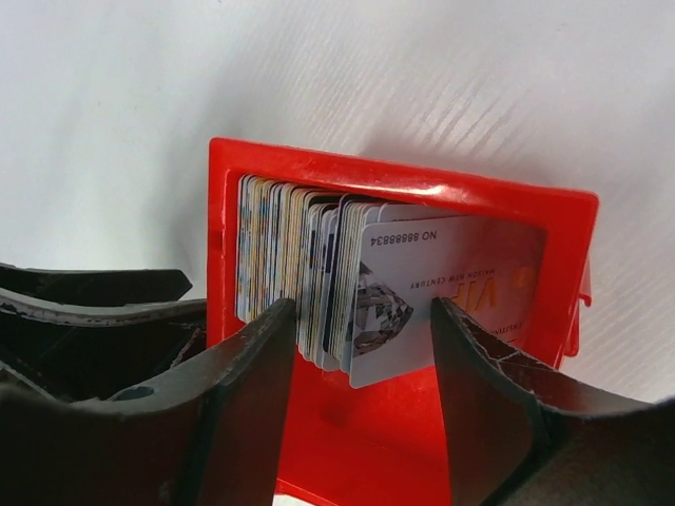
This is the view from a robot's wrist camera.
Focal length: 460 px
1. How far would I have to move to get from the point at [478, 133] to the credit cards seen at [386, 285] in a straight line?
0.093 m.
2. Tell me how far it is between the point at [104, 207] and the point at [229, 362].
0.255 m.
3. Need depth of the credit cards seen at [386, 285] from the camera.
0.126 m.
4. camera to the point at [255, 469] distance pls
0.094 m.
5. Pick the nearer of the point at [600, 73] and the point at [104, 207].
The point at [600, 73].
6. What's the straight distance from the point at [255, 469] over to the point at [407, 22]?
0.176 m.
